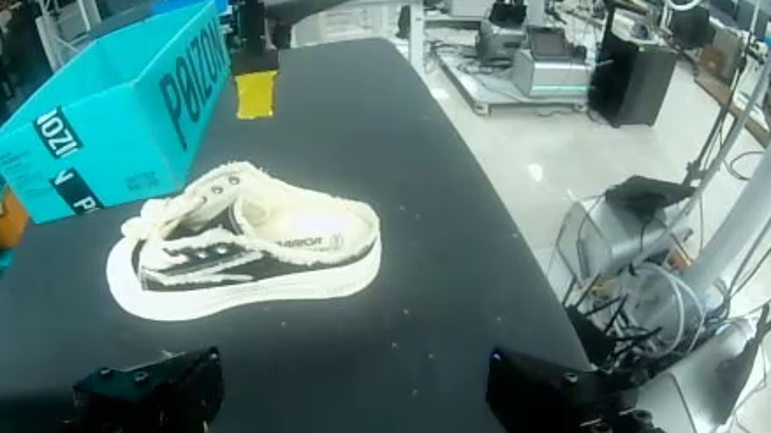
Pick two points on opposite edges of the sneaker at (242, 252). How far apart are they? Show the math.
Real span ≈ 11.5 cm
Opposite edges: (230, 165), (250, 301)
Span in pixels = √((250 - 230)² + (301 - 165)²) = 137 px
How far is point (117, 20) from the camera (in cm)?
112.0
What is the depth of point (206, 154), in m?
0.479
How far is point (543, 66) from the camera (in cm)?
162.0
